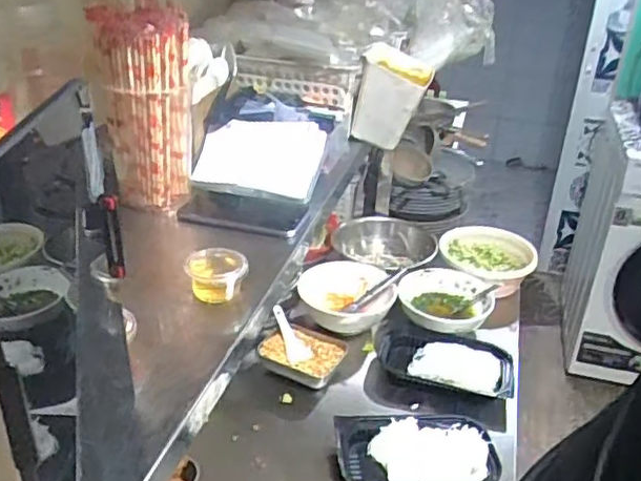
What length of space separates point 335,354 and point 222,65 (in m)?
0.504

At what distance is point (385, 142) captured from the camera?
3.506ft

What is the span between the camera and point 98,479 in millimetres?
446

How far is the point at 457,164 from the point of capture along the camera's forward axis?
5.725ft

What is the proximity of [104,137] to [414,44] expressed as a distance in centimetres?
66.2

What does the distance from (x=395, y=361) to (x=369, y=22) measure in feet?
1.910

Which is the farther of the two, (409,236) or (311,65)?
(409,236)

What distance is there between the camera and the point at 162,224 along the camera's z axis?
2.665ft

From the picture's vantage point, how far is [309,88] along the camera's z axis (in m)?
0.977

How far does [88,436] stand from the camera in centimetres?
47.0

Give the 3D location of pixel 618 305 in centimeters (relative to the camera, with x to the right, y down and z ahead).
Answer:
(107.3, 23.3, 237.4)

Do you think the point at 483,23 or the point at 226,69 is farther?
the point at 483,23

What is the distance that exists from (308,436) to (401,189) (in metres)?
0.699

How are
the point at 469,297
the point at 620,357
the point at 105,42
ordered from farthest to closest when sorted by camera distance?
the point at 620,357
the point at 469,297
the point at 105,42

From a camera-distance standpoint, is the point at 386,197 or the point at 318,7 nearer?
the point at 318,7

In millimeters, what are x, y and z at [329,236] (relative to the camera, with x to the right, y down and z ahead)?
(20, -8, 1451)

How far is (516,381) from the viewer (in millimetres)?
1084

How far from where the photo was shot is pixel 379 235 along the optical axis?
1.490 metres

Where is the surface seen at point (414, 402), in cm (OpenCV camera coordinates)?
(15.1, 26.1, 105.8)

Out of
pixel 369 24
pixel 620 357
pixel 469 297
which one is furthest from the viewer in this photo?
pixel 620 357

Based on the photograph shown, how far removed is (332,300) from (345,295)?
30 mm

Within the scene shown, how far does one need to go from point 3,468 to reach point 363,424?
0.750 m

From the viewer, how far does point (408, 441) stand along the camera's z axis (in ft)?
3.184
